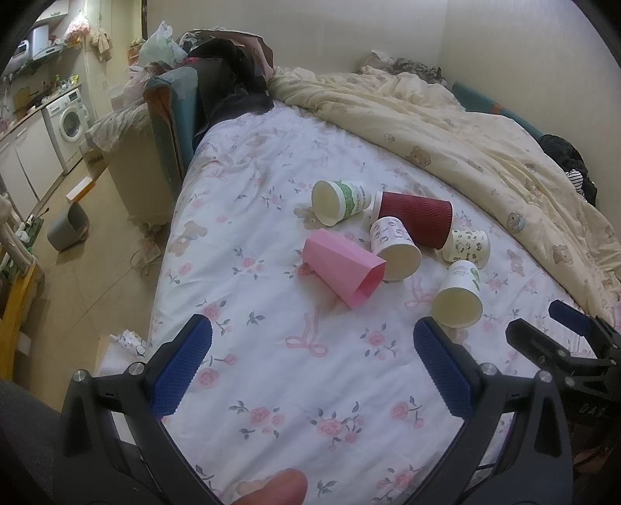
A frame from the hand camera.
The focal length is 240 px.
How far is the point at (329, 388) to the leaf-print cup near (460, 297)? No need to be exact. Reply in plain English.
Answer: My estimate is 19 centimeters.
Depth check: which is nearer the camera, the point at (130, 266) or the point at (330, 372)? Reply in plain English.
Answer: Looks like the point at (330, 372).
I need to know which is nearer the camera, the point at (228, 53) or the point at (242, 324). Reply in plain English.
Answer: The closer one is the point at (242, 324).
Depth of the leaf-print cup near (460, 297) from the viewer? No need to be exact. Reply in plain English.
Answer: Somewhere near 25 centimeters.
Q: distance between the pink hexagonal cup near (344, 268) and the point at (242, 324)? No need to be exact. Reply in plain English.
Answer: approx 13 centimeters
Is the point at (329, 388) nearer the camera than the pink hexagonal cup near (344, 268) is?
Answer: Yep
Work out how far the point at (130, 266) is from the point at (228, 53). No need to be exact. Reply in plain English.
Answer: Looks like 103 centimeters.
